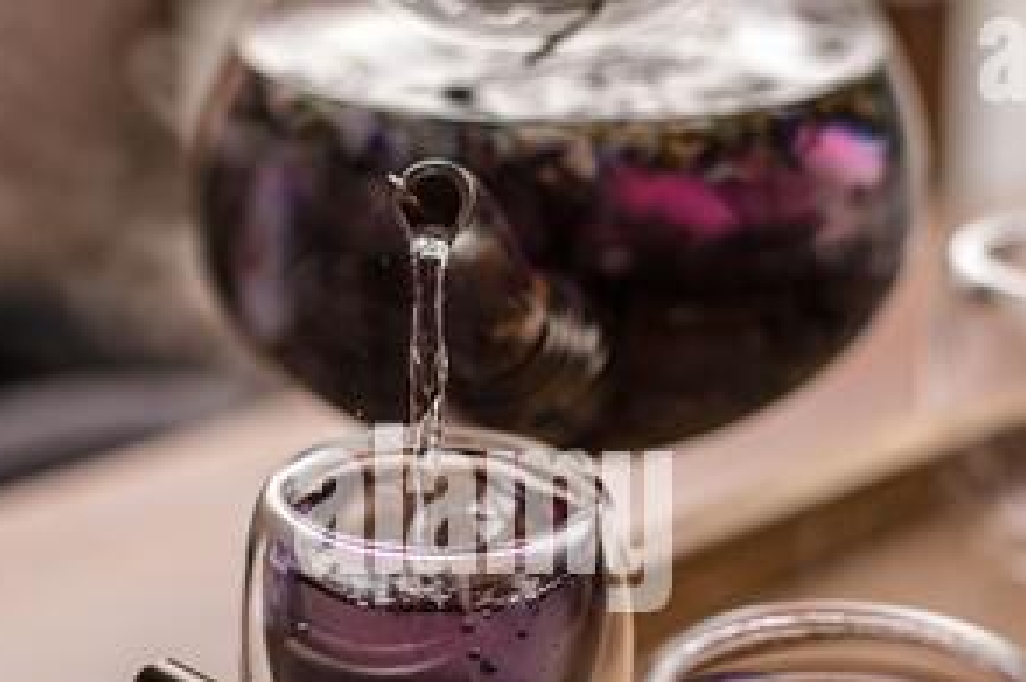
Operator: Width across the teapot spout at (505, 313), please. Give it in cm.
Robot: About 2.3 cm
